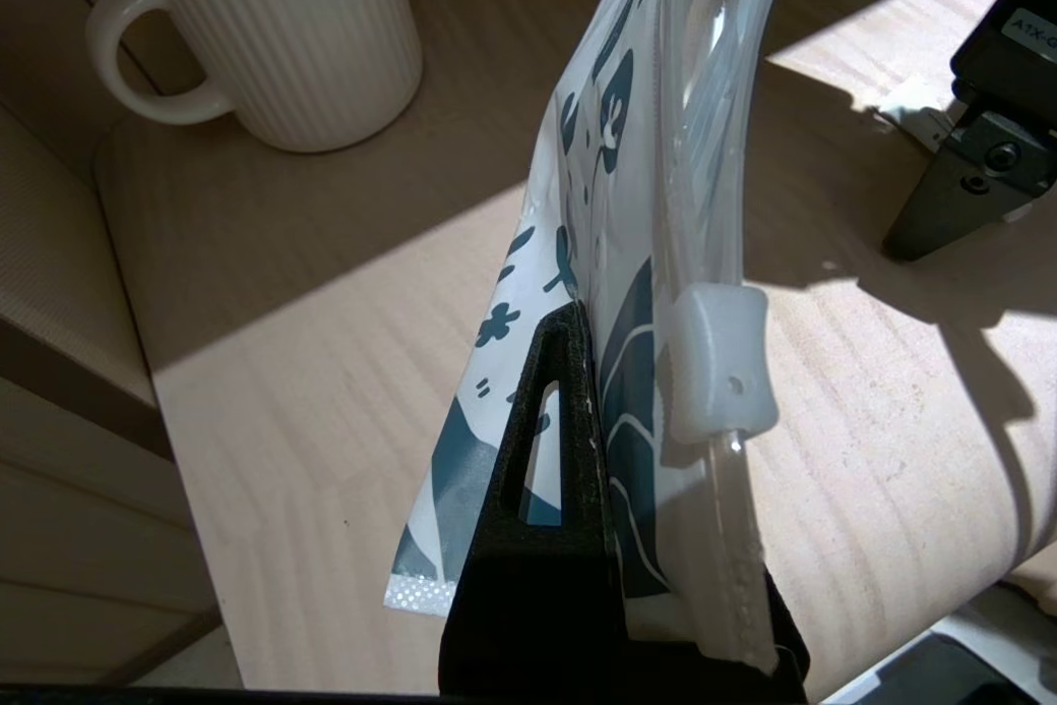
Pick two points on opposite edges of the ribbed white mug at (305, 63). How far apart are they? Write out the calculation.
Real size: about 12.6 cm
Endpoints: (91, 63), (422, 63)
Size in the image = 422 - 91 = 331 px
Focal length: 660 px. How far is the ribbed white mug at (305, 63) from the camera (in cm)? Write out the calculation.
Distance from the camera = focal length * real size / size in the image = 660 * 12.6 / 331 = 25.1 cm
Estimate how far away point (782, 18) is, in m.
0.301
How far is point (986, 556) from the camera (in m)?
0.206
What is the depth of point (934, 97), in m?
0.271
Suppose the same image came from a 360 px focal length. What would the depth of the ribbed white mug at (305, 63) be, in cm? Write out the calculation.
Distance from the camera = focal length * real size / size in the image = 360 * 12.6 / 331 = 13.7 cm
